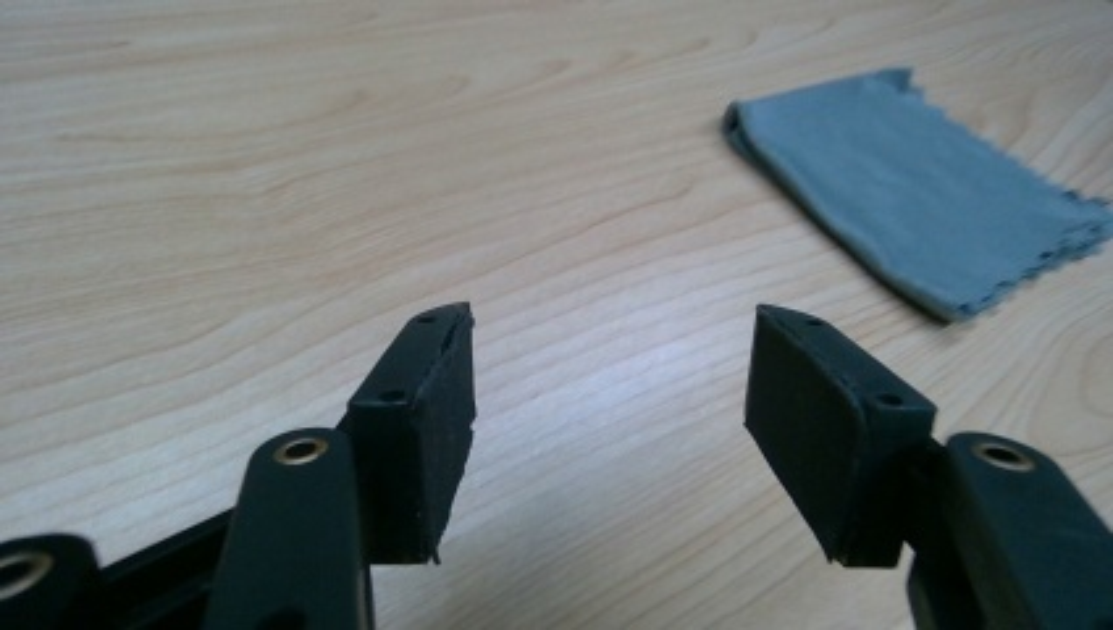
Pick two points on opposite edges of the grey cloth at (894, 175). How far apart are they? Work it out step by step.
Actual size ≈ 12.4 cm
Edge pixels: (775, 95), (1039, 272)
Size in the image = √((1039 − 775)² + (272 − 95)²) = 318 px
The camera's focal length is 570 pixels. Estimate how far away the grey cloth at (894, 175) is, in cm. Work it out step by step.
Distance = focal length × actual size ÷ size in the image = 570 × 12.4 ÷ 318 = 22.2 cm
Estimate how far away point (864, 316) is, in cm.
18.4
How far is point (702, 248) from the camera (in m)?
0.194
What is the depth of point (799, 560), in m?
0.132
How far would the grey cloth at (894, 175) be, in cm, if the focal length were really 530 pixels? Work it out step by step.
Distance = focal length × actual size ÷ size in the image = 530 × 12.4 ÷ 318 = 20.7 cm
